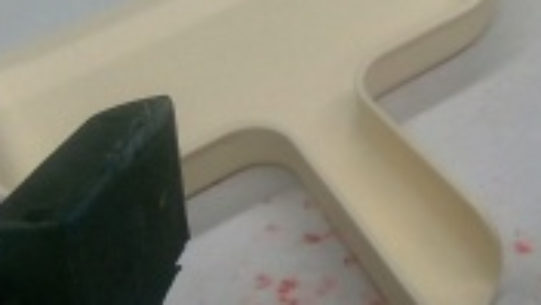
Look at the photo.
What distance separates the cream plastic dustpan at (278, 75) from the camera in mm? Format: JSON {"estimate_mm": 219}
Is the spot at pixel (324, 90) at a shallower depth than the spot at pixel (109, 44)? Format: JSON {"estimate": true}
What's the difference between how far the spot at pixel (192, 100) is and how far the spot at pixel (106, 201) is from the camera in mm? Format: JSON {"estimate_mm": 145}
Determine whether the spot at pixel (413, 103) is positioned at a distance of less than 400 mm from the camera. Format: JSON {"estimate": true}
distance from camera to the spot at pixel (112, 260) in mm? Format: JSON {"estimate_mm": 76}
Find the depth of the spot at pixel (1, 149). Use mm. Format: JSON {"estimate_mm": 222}
